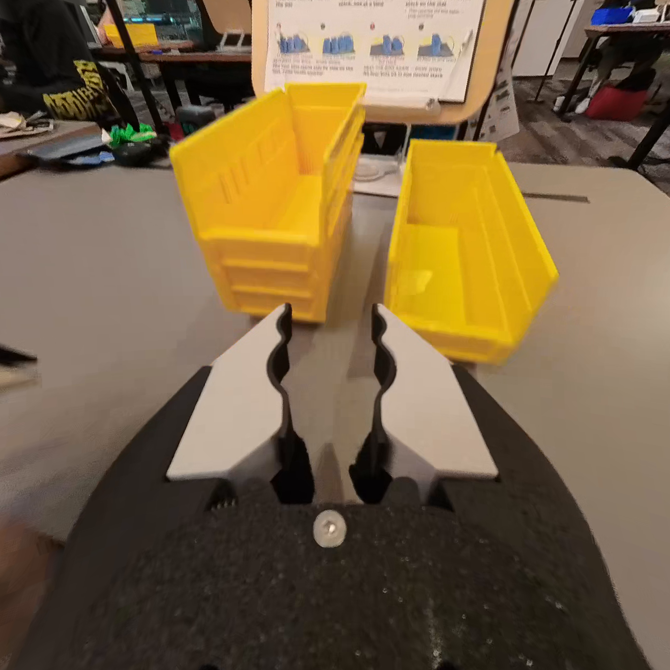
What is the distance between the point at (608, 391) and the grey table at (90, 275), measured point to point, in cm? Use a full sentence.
Between the point at (608, 391) and the grey table at (90, 275), the distance is 55.7 cm.
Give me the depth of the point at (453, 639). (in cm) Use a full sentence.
Relative to the camera, the point at (453, 639) sits at a depth of 3.8 cm.
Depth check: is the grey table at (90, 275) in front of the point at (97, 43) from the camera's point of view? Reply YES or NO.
YES
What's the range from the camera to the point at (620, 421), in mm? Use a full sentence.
The point at (620, 421) has a depth from the camera of 217 mm.
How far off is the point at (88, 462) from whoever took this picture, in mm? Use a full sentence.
The point at (88, 462) is at a depth of 202 mm.
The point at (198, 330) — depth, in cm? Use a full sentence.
Seen from the camera, the point at (198, 330) lies at a depth of 28.7 cm.
